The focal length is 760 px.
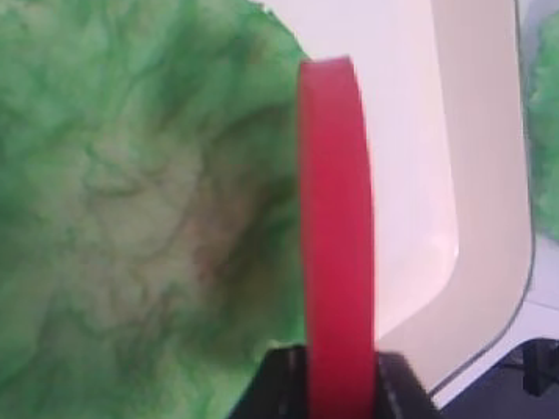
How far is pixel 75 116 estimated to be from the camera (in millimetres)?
149

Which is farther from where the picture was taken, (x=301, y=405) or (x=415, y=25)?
(x=415, y=25)

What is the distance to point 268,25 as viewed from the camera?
0.169 m

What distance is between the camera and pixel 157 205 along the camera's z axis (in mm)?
163

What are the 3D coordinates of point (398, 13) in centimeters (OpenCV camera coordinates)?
(3.6, -5.9, 22.8)

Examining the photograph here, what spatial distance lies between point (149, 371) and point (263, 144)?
0.184 ft

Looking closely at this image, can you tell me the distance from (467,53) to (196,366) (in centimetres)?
13.0

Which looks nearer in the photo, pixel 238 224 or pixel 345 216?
pixel 345 216

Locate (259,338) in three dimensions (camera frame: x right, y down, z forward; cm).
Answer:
(-0.5, 3.1, 18.5)

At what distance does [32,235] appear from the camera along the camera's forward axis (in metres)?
0.148

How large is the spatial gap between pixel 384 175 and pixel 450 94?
35mm

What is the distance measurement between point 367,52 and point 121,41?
0.093 metres

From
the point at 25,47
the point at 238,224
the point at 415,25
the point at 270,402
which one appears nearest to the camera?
the point at 270,402

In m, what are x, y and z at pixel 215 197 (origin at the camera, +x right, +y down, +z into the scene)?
(-0.014, -0.003, 0.171)

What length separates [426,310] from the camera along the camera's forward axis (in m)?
0.261

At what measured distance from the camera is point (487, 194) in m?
0.255

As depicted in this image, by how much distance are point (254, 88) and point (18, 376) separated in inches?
3.00

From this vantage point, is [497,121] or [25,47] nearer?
[25,47]

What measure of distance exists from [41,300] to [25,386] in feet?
0.055

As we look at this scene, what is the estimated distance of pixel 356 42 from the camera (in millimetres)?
220

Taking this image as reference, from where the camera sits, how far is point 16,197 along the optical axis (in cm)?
14.5

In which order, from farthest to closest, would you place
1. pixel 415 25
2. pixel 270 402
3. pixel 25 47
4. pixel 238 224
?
1. pixel 415 25
2. pixel 238 224
3. pixel 25 47
4. pixel 270 402

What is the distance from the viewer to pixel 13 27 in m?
0.138
